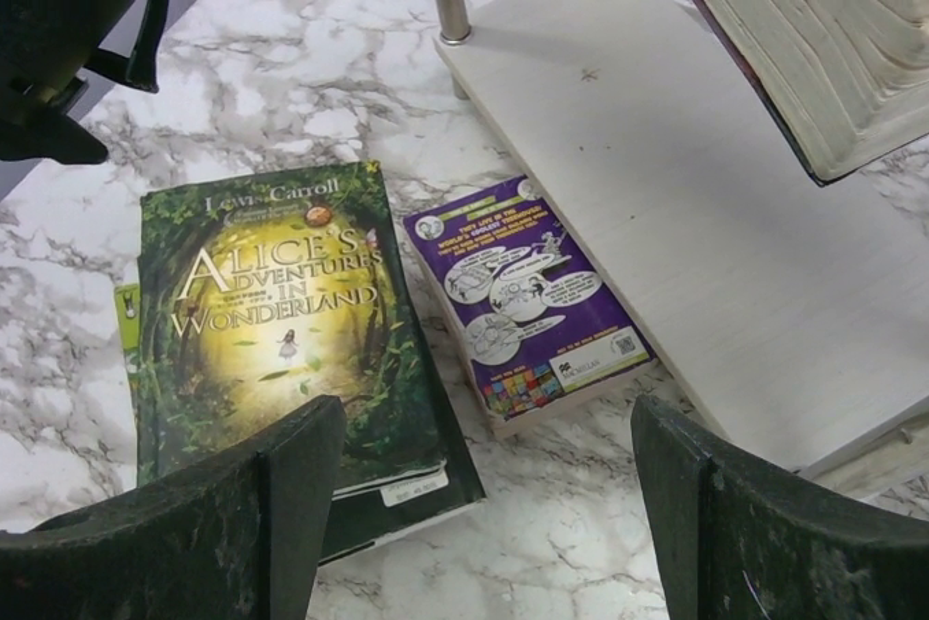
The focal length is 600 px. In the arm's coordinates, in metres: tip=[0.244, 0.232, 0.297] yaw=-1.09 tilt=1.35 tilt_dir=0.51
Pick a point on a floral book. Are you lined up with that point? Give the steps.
Floral book: at (278, 323)
Where the gripper would land, going straight down: (542, 549)
Offset right in the image ≈ -0.140 m
Offset up in the image ≈ 0.107 m
Image right, in the arm's axes = (cos(yaw), sin(yaw)) = (cos(-1.09), sin(-1.09)) = (0.462, -0.887)
Image up, in the arm's axes = (-sin(yaw), cos(yaw)) = (0.887, 0.462)
Move = offset right * image right + offset up * image up = -0.140 * (0.462, -0.887) + 0.107 * (0.887, 0.462) = (0.030, 0.174) m
Target = tip + move = (0.244, 0.232) + (0.030, 0.174) = (0.274, 0.406) m
Length of the move = sqrt(0.030^2 + 0.174^2) = 0.177 m
Lined up (within 0.02 m)? 0.177 >= 0.02, so no
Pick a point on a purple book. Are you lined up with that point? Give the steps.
Purple book: at (552, 346)
Where the gripper would land, going straight down: (542, 549)
Offset right in the image ≈ 0.013 m
Offset up in the image ≈ 0.138 m
Image right, in the arm's axes = (cos(yaw), sin(yaw)) = (cos(-1.09), sin(-1.09)) = (0.462, -0.887)
Image up, in the arm's axes = (-sin(yaw), cos(yaw)) = (0.887, 0.462)
Move = offset right * image right + offset up * image up = 0.013 * (0.462, -0.887) + 0.138 * (0.887, 0.462) = (0.128, 0.052) m
Target = tip + move = (0.244, 0.232) + (0.128, 0.052) = (0.372, 0.284) m
Length of the move = sqrt(0.128^2 + 0.052^2) = 0.138 m
Lined up (within 0.02 m)? 0.138 >= 0.02, so no
